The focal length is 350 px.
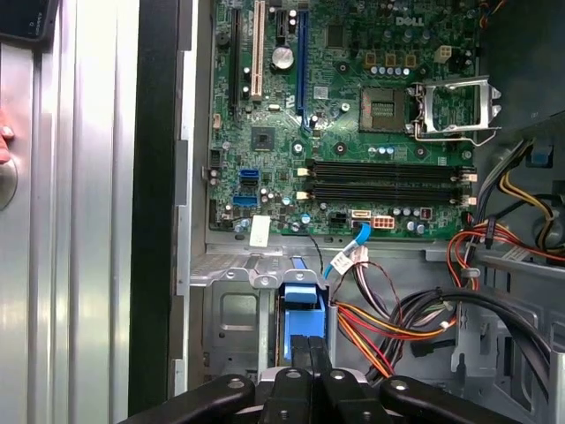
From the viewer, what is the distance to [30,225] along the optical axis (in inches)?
13.33

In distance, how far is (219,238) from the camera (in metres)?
0.332

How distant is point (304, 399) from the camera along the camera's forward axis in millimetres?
93

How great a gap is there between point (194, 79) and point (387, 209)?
215 mm

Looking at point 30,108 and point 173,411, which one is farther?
point 30,108

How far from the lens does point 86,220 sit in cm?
34.0

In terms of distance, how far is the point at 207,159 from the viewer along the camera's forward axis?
1.051 feet

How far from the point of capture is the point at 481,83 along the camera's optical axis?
305 mm

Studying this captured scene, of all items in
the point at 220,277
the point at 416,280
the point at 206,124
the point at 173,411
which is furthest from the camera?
the point at 416,280

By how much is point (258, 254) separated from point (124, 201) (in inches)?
5.66

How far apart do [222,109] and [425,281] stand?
0.832 feet

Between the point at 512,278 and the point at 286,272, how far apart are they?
0.197 meters

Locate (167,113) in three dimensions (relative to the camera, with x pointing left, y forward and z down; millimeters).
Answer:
(55, 167, -50)

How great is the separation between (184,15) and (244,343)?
28.0cm

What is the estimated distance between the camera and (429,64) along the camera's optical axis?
32.5 cm

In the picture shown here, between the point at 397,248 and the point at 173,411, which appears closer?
the point at 173,411

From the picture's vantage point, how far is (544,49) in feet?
0.827

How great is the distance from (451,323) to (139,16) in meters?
0.301

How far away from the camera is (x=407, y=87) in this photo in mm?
324

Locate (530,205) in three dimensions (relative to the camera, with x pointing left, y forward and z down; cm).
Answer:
(-24.1, 33.6, -1.1)

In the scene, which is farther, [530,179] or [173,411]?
[530,179]

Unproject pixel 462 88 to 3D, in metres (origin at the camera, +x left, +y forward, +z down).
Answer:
(-0.170, 0.327, -0.121)

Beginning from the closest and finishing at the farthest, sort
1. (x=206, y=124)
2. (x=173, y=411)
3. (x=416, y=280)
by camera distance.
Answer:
(x=173, y=411), (x=206, y=124), (x=416, y=280)
